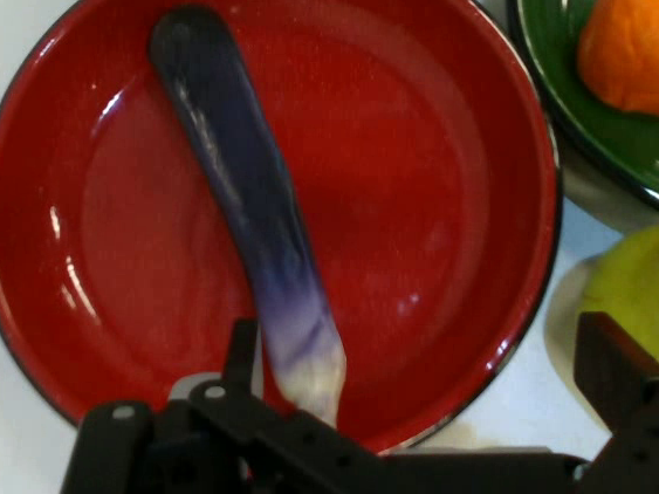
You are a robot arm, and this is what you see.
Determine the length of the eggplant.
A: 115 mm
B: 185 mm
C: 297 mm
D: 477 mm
B: 185 mm
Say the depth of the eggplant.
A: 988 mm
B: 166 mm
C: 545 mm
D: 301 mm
D: 301 mm
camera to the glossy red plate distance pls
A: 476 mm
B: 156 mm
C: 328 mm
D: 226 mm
C: 328 mm
